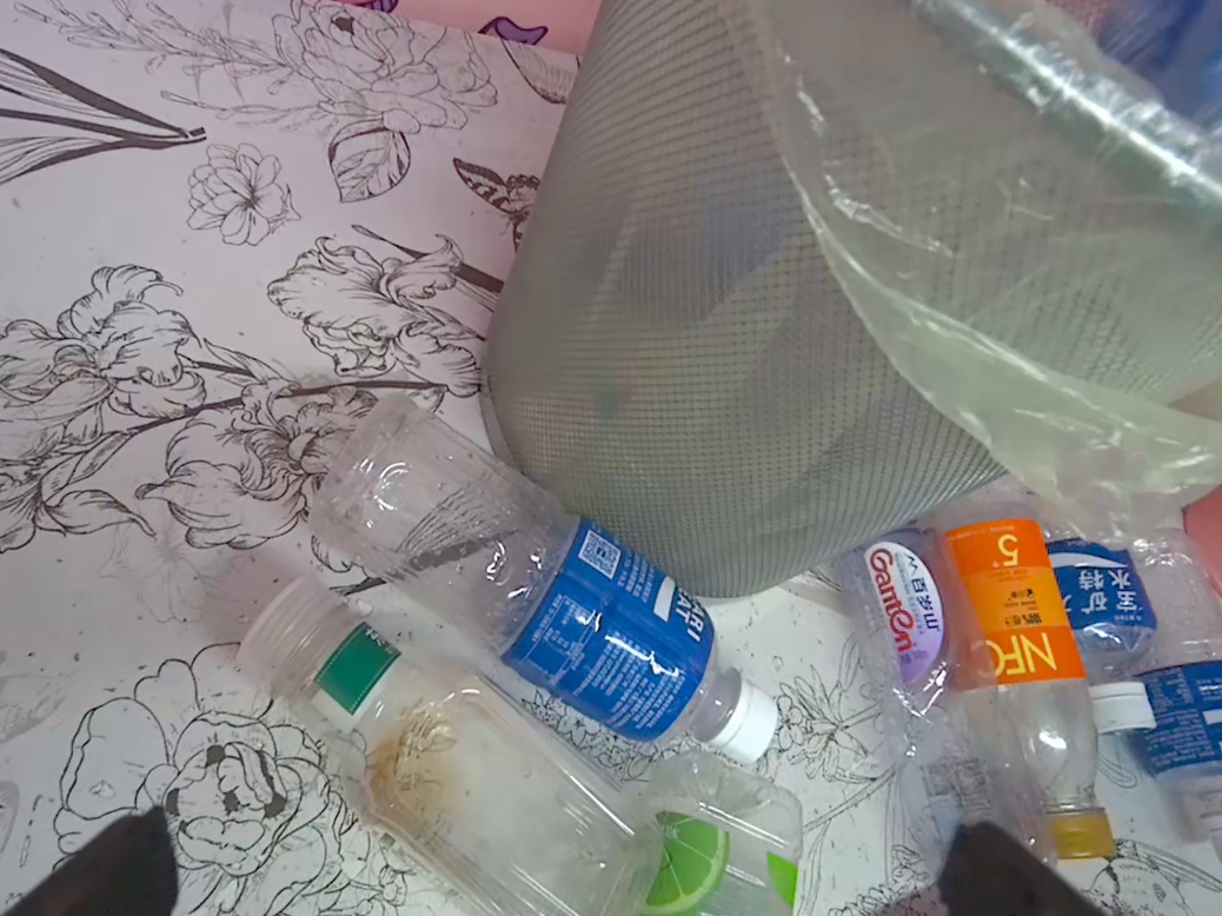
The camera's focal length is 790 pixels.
Operator: Given a maximum jaw aperture of 4 cm, is the blue-labelled bottle at (x=422, y=506) too wide to be grasped between the jaws?
Robot: yes
Operator: To be centred horizontally in the shot, must the blue-labelled bottle at (x=422, y=506) move to the right or to the left?
Robot: right
